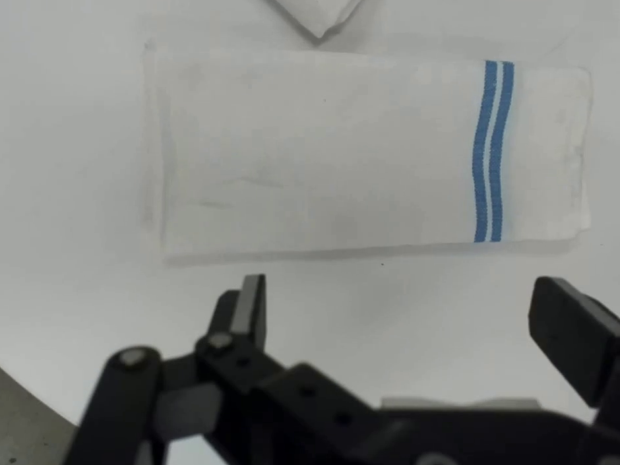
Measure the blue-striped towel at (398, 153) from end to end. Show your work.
Real span ~ 32.6 cm
Edges: (151, 153), (582, 153)
Span in the image = 582 - 151 = 431 px
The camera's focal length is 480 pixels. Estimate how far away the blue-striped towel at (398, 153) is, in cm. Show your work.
Depth = focal length * real span / span in the image = 480 * 32.6 / 431 = 36.3 cm
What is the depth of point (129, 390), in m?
0.10
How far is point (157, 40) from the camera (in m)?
0.31
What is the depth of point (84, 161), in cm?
30.8
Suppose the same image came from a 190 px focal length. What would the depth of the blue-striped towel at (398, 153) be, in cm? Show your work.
Depth = focal length * real span / span in the image = 190 * 32.6 / 431 = 14.4 cm
